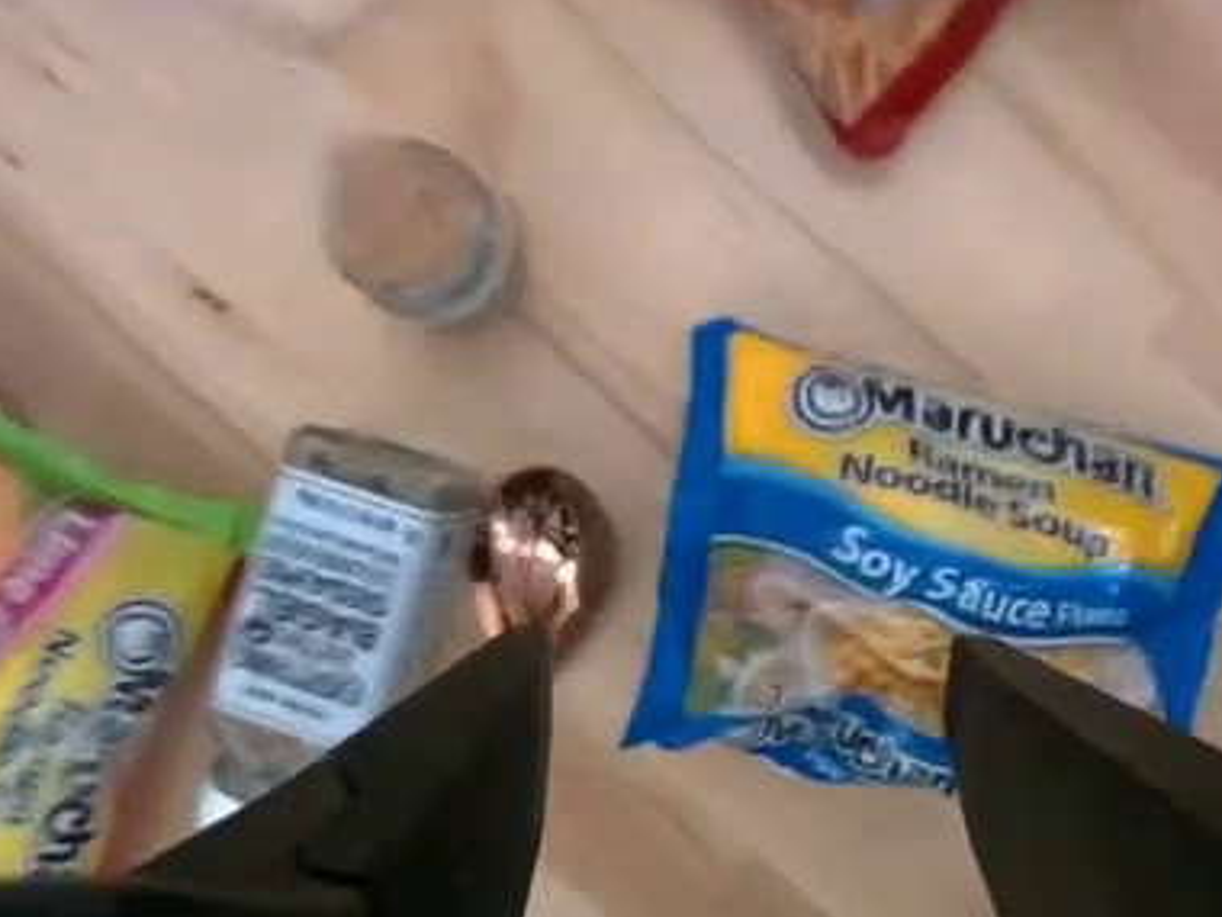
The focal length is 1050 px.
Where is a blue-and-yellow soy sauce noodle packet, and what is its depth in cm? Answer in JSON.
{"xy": [934, 609], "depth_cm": 23.6}
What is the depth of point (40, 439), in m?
0.29
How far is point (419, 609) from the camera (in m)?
0.26
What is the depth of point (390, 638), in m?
0.26
